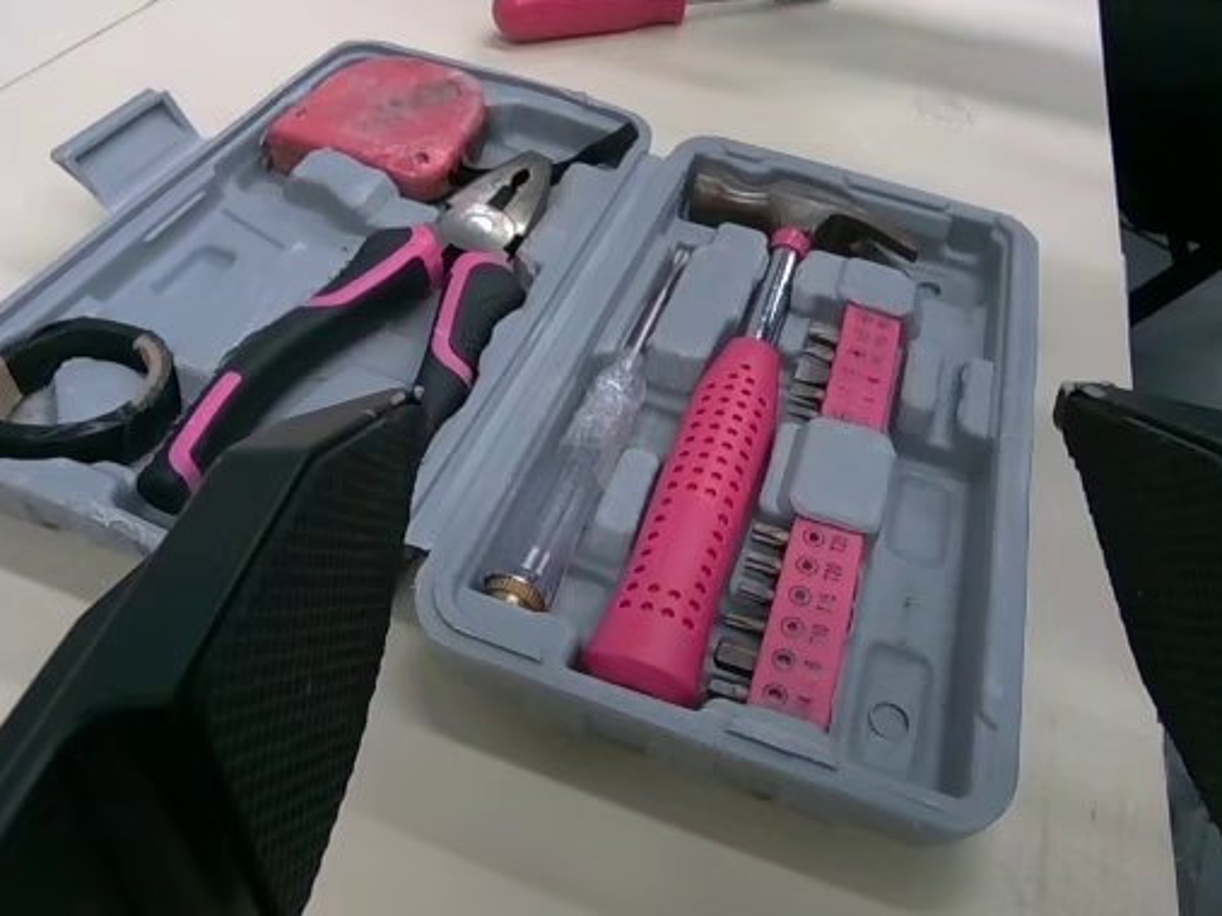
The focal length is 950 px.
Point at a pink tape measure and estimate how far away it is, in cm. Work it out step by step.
Location: (374, 126)
Edges: (295, 103), (482, 142)
Size in the image = sqrt((482 - 295)^2 + (142 - 103)^2) = 191 px
Physical size: about 6.0 cm
Depth = focal length * physical size / size in the image = 950 * 6.0 / 191 = 29.8 cm
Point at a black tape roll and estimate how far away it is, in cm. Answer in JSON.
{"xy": [49, 435], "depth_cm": 20.5}
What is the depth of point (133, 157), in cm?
26.5
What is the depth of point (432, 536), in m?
0.200
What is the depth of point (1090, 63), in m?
0.440
